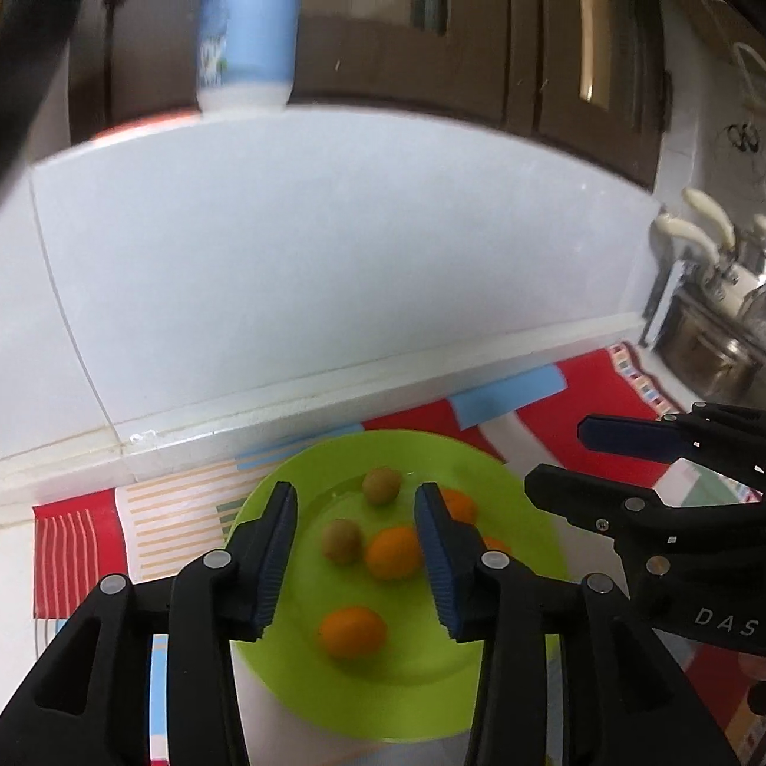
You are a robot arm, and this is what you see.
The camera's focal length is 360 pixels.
in terms of distance from the camera, is the green plate at x=410, y=692 farther or closer than the brown fruit at x=381, y=482?
1. closer
2. farther
1. closer
I'm curious, is the brown fruit at x=381, y=482 narrower than 4.6 cm?
1. Yes
2. No
1. Yes
To head to the green plate at x=410, y=692, should the brown fruit at x=381, y=482 move down or up in the image?
1. up
2. down
2. down
